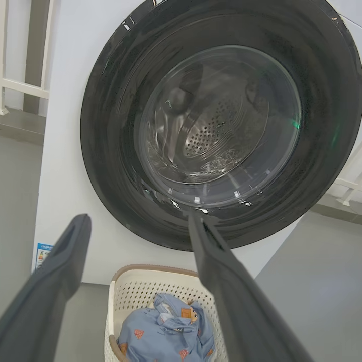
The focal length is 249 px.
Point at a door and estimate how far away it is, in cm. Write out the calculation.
Position in the image: (112, 125)
Edge pixels: (80, 125), (359, 125)
Size in pixels = 359 − 80 = 279 px
True size ≈ 46.0 cm
Distance from the camera = focal length × true size ÷ size in pixels = 249 × 46.0 ÷ 279 = 41.1 cm
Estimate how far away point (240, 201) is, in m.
0.514
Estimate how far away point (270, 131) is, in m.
0.478
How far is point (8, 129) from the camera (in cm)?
108.5
